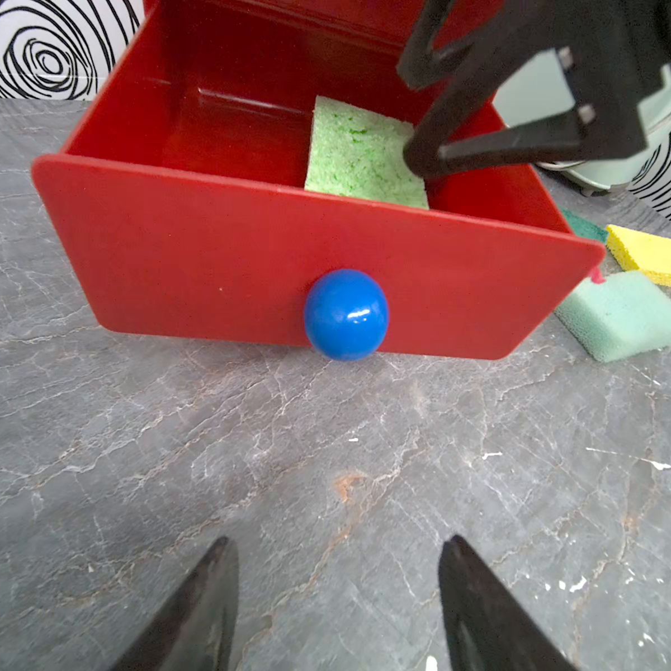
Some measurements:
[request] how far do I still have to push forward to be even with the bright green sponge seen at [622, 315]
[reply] 23.5 centimetres
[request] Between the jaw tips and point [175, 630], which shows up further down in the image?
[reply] point [175, 630]
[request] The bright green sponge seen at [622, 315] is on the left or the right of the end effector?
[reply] right
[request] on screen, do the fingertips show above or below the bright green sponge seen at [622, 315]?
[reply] below
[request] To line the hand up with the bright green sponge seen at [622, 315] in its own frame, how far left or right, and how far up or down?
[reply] right: 24.6 centimetres and down: 4.2 centimetres
